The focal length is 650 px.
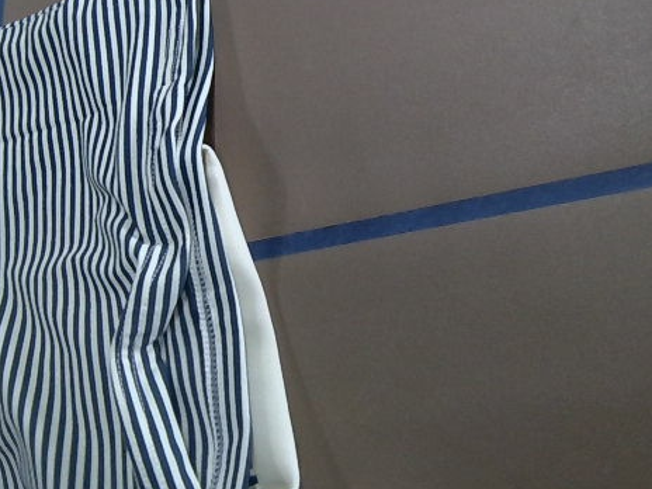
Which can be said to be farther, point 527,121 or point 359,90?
point 359,90

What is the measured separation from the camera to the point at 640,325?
24.5 centimetres

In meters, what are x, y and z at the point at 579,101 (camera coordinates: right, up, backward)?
(0.108, 0.061, -0.273)

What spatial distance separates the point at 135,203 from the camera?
315 mm

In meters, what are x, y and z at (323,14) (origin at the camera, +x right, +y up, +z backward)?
(-0.001, 0.118, -0.328)

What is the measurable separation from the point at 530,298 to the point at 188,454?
156 mm

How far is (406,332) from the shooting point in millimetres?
274

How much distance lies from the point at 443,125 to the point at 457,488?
15.1 cm

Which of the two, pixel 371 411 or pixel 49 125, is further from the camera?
pixel 49 125

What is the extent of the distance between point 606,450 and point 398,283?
0.327 feet

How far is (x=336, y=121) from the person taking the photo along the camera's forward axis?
310 millimetres

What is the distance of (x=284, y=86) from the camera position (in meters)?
0.325

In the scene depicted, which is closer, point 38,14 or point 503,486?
point 503,486

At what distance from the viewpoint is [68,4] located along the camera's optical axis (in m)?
0.374

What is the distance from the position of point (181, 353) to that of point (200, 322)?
0.052 feet

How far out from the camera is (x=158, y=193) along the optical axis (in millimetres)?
309

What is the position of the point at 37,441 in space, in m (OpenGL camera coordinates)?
(-0.131, -0.090, -0.301)

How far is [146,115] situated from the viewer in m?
0.331

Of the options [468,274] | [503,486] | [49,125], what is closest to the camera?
[503,486]

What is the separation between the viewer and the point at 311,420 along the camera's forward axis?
0.915ft

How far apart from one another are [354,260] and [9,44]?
258 mm

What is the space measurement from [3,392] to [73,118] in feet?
0.497

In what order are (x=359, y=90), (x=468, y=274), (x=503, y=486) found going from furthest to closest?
(x=359, y=90), (x=468, y=274), (x=503, y=486)
